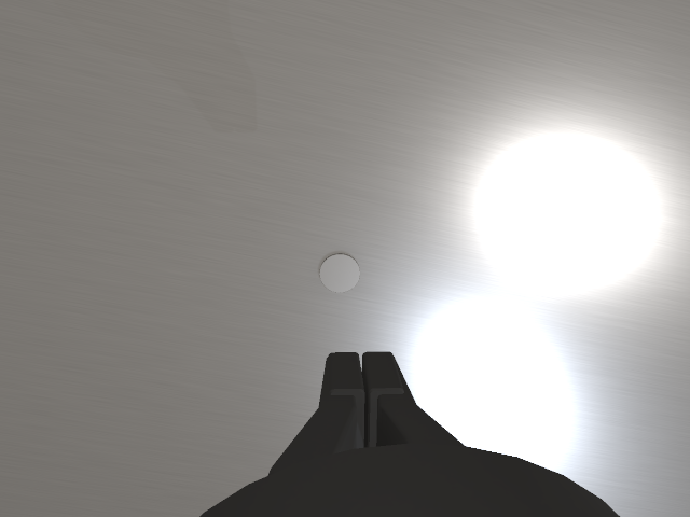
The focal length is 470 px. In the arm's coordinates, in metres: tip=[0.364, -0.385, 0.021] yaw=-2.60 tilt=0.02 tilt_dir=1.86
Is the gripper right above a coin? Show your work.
Coin: at (340, 273)
Spot straight below the gripper: (345, 270)
Offset right in the image ~ -0.003 m
Offset up in the image ~ -0.001 m
Image right, in the arm's axes = (cos(yaw), sin(yaw)) = (cos(-2.60), sin(-2.60)) = (-0.857, -0.516)
Image up, in the arm's axes = (-sin(yaw), cos(yaw)) = (0.516, -0.857)
Move = offset right * image right + offset up * image up = -0.003 * (-0.857, -0.516) + (-0.001) * (0.516, -0.857) = (0.002, 0.002) m
Target = tip + move = (0.364, -0.385) + (0.002, 0.002) = (0.366, -0.383) m
Distance to move = sqrt(0.002**2 + 0.002**2) = 0.003 m
Lined up (within 0.02 m)? 0.003 < 0.02, so yes
